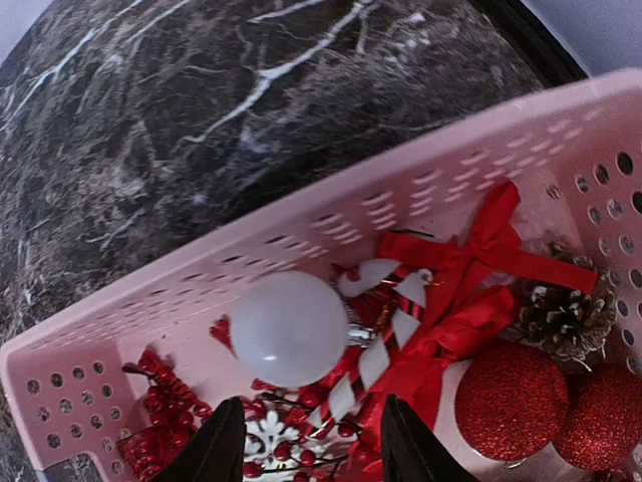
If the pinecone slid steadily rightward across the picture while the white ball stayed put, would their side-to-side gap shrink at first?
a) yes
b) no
b
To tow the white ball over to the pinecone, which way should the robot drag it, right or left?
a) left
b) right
b
